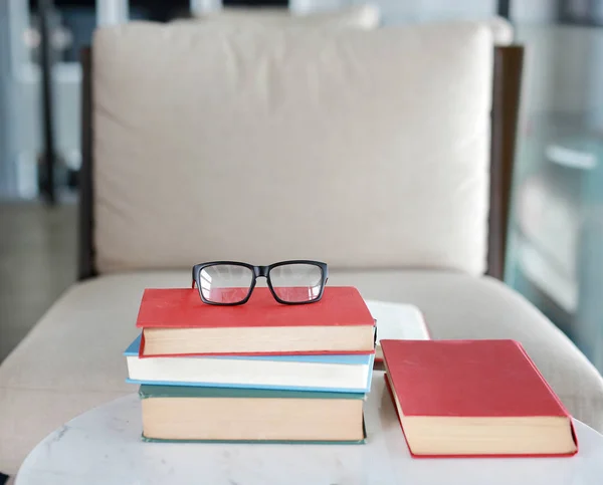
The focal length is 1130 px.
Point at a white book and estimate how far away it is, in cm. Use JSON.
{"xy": [254, 371], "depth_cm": 104.9}
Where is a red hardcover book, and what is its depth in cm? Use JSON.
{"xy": [254, 324], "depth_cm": 103.5}
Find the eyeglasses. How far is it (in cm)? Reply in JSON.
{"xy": [246, 275], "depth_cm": 111.9}
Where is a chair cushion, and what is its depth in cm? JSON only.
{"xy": [292, 146], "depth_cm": 201.3}
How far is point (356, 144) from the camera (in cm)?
201.1
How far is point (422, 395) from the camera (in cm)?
108.2
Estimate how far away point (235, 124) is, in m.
2.014
